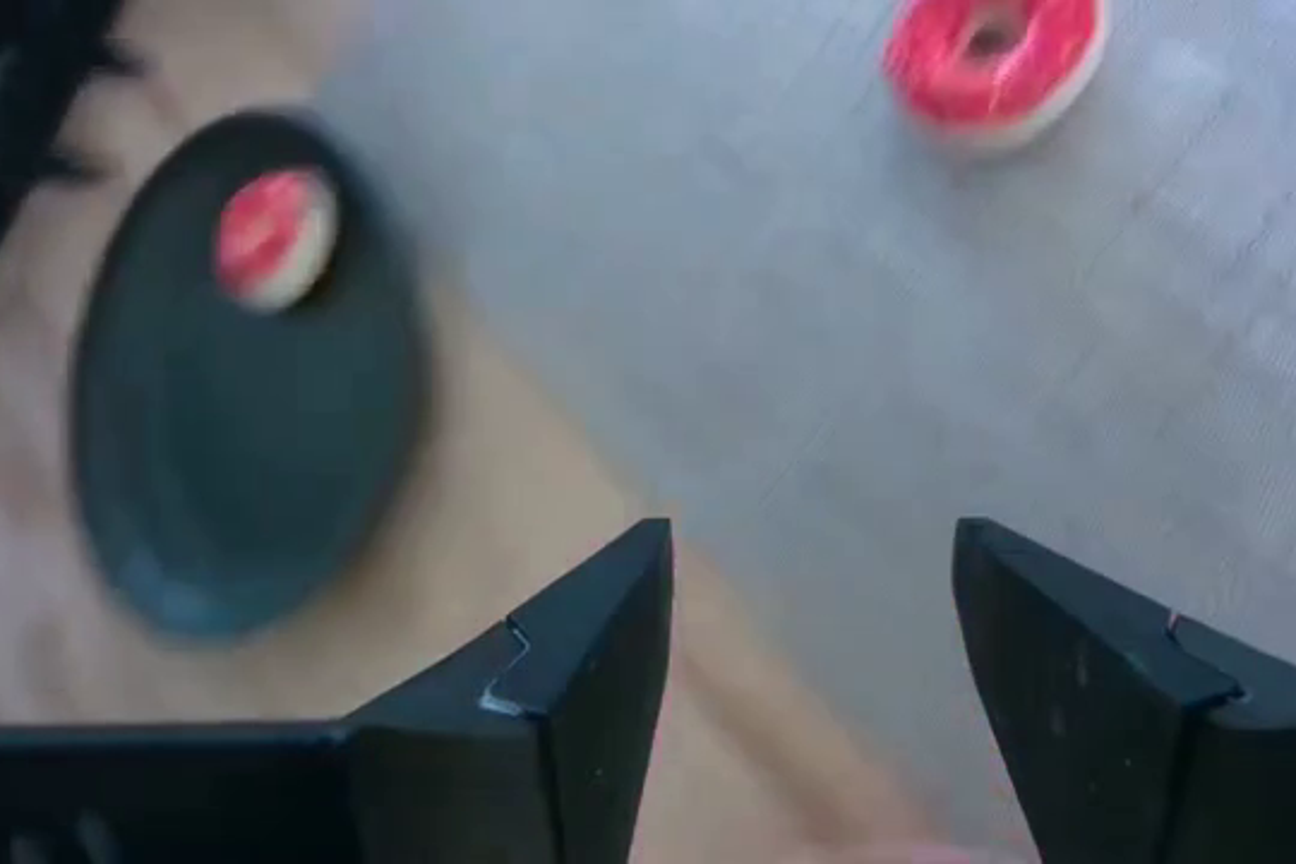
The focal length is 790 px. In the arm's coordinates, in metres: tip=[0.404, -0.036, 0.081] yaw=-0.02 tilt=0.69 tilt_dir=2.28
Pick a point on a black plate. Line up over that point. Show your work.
Black plate: at (243, 411)
Spot straight below the gripper: (983, 555)
Gap right in the image ≈ -0.273 m
Gap up in the image ≈ 0.052 m
Image right, in the arm's axes = (cos(yaw), sin(yaw)) = (cos(-0.02), sin(-0.02)) = (1.000, -0.020)
Image up, in the arm's axes = (-sin(yaw), cos(yaw)) = (0.020, 1.000)
Move = gap right * image right + gap up * image up = -0.273 * (1.000, -0.020) + 0.052 * (0.020, 1.000) = (-0.272, 0.057) m
Goal = tip + move = (0.404, -0.036) + (-0.272, 0.057) = (0.132, 0.021) m
Length of the move = sqrt((-0.272)^2 + 0.057^2) = 0.278 m
Already lined up (within 0.02 m)? 0.278 >= 0.02, so no
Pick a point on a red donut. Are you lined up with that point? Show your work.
Red donut: at (990, 61)
Spot straight below the gripper: (983, 555)
Gap right in the image ≈ 0.009 m
Gap up in the image ≈ 0.116 m
Image right, in the arm's axes = (cos(yaw), sin(yaw)) = (cos(-0.02), sin(-0.02)) = (1.000, -0.020)
Image up, in the arm's axes = (-sin(yaw), cos(yaw)) = (0.020, 1.000)
Move = gap right * image right + gap up * image up = 0.009 * (1.000, -0.020) + 0.116 * (0.020, 1.000) = (0.011, 0.116) m
Goal = tip + move = (0.404, -0.036) + (0.011, 0.116) = (0.415, 0.080) m
Length of the move = sqrt(0.011^2 + 0.116^2) = 0.117 m
Lined up (within 0.02 m)? 0.117 >= 0.02, so no
